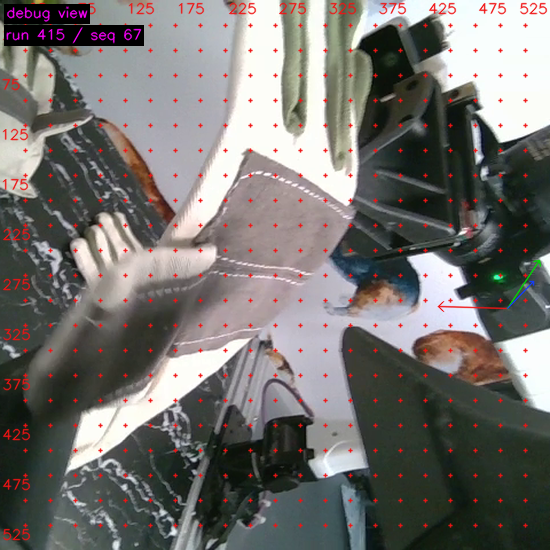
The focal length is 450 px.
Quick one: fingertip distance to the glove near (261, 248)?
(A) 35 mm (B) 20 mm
(A)
